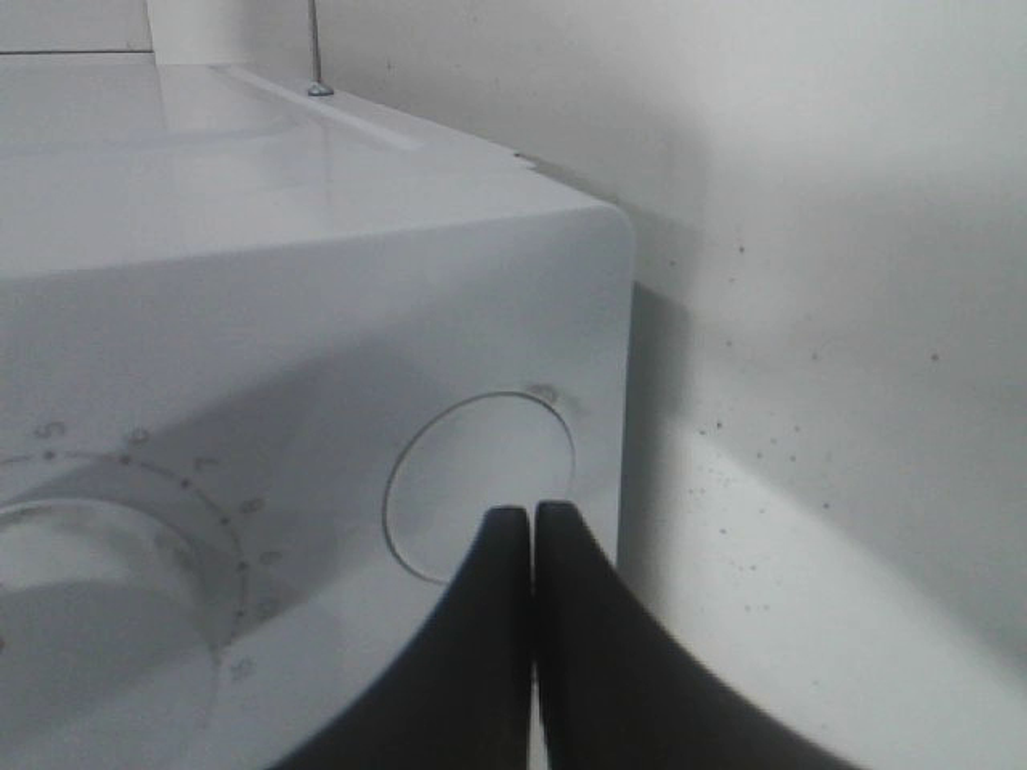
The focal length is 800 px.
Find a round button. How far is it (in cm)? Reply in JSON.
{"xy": [467, 466], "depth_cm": 12.1}
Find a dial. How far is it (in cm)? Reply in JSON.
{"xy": [81, 595], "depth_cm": 8.8}
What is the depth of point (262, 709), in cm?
12.3
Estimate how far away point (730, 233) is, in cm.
13.4
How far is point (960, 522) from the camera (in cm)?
10.2
